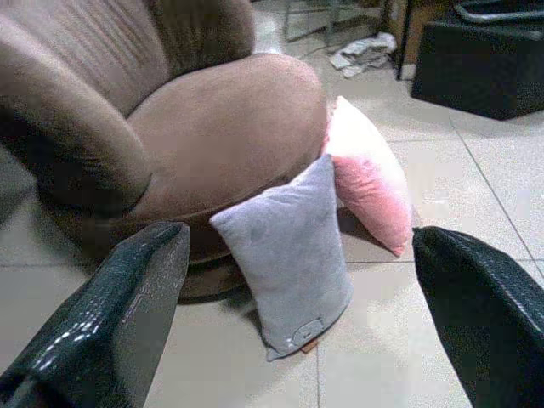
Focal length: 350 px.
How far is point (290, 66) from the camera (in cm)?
98.5
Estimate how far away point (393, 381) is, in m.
0.73
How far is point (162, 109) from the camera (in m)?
0.90
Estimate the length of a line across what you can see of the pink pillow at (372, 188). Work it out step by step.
True span ≈ 39.5 cm
Edges: (331, 117), (405, 243)
Span in the image = √((405 - 331)² + (243 - 117)²) = 146 px
